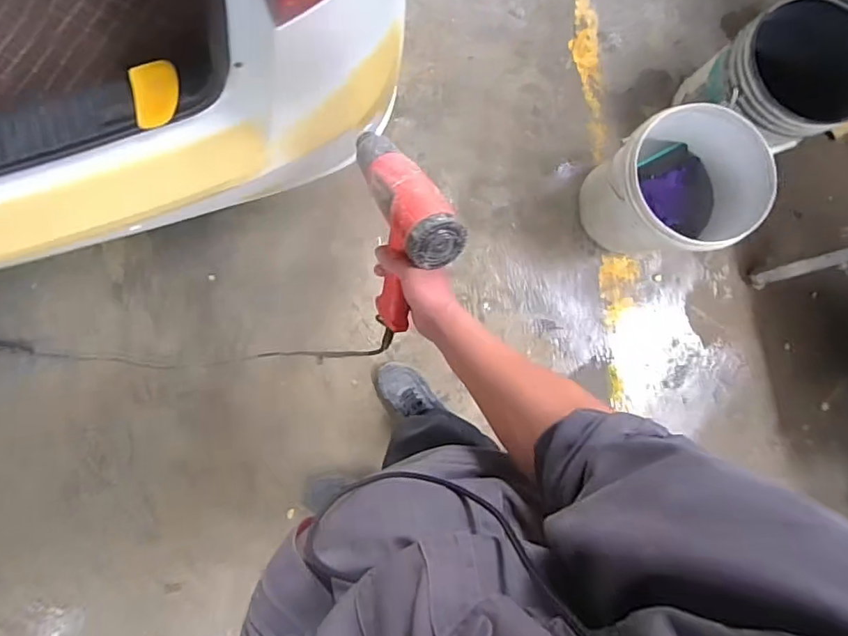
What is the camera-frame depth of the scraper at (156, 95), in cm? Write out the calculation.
Edge pixels: (153, 61), (153, 129)
Physical size across the view ≈ 10.0 cm
Size in pixels = 129 − 61 = 68 px
Focal length ≈ 500 px
Distance = focal length × physical size ÷ size in pixels = 500 × 10.0 ÷ 68 = 73.5 cm
